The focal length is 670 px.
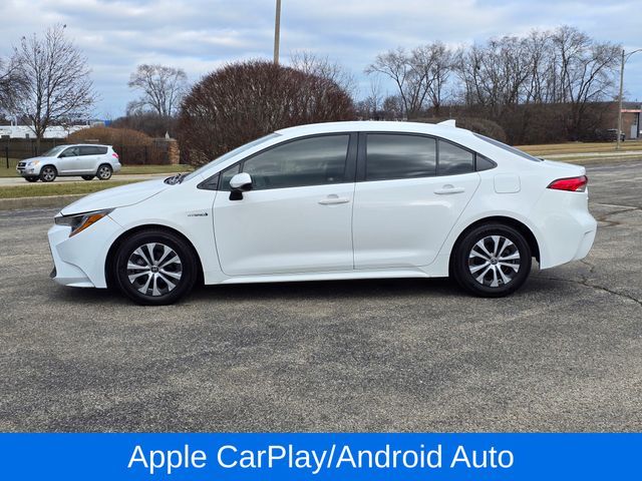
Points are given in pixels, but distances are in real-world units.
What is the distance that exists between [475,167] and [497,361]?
2131mm

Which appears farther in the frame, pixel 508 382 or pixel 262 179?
pixel 262 179

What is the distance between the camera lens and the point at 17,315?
18.1ft

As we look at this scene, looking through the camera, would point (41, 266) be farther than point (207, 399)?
Yes

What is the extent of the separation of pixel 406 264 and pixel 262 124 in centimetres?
1362

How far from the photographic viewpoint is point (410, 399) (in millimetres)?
3764

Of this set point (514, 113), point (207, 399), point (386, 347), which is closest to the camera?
point (207, 399)

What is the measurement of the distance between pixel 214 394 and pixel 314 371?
2.23 feet

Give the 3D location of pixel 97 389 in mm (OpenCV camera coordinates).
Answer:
(-1319, 880, 3934)

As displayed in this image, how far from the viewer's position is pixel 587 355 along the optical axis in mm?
4465

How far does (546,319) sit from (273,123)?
14492 mm

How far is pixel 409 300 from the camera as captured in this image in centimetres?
591

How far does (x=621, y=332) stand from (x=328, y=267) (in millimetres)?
2358

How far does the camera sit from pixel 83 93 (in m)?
40.8

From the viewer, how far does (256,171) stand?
5.77 m

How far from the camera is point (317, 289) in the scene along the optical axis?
6.34 metres

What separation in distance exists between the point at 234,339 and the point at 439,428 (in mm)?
1926

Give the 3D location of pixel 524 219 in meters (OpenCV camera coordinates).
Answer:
(1.78, -0.18, 5.82)

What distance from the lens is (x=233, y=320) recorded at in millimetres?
5324

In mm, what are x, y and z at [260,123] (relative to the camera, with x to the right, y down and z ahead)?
(-1709, -3291, 18750)

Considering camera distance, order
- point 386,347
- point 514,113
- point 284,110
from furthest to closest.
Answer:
1. point 514,113
2. point 284,110
3. point 386,347

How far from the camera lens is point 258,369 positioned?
167 inches

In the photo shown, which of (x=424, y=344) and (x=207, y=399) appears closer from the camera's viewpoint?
(x=207, y=399)
